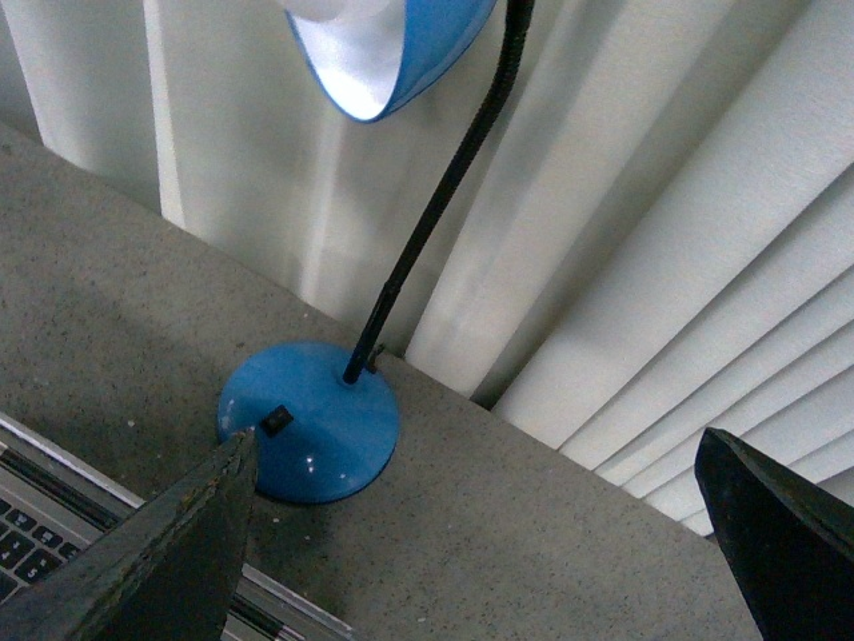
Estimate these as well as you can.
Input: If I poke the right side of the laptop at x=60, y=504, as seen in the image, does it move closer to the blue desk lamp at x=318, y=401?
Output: no
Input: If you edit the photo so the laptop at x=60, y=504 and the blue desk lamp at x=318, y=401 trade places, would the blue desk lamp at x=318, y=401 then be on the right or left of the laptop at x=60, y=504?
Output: left
